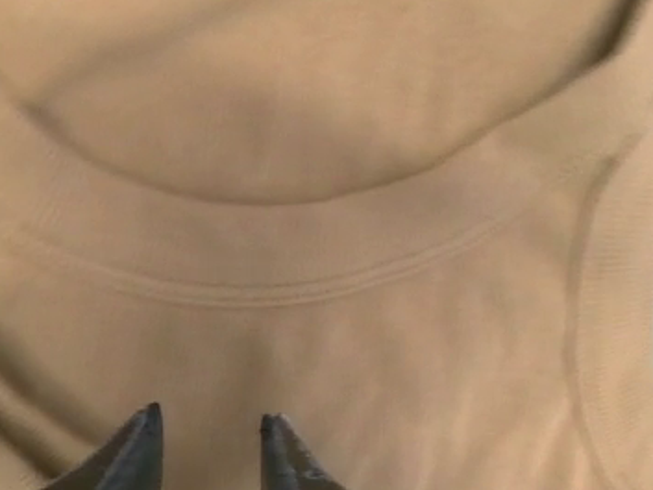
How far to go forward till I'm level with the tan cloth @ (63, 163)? Roughly 43 millimeters
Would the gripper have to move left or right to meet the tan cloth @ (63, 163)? Left
